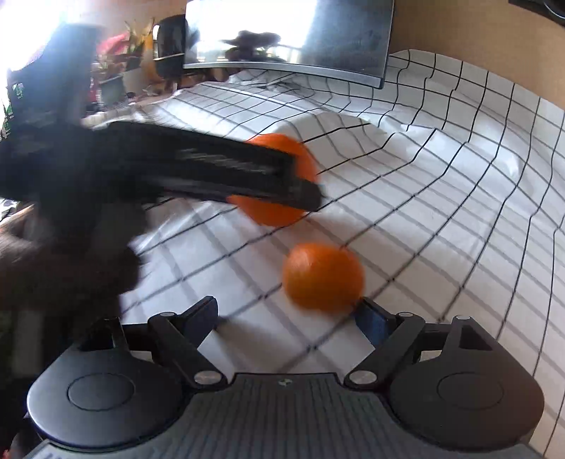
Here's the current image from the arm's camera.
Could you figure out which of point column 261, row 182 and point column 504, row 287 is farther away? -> When point column 261, row 182 and point column 504, row 287 are compared by camera distance, the farther is point column 504, row 287.
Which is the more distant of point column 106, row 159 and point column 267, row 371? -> Between point column 106, row 159 and point column 267, row 371, the greater distance from the camera belongs to point column 267, row 371.
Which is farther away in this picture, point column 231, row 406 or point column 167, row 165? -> Of point column 231, row 406 and point column 167, row 165, the one with the larger depth is point column 167, row 165.
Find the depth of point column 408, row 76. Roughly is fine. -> The estimated depth of point column 408, row 76 from the camera is 13 inches.
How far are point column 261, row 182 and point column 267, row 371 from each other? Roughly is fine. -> A string stretched from point column 261, row 182 to point column 267, row 371 would measure 4 inches.
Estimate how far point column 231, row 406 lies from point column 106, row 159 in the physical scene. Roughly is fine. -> The distance of point column 106, row 159 from point column 231, row 406 is about 4 inches.
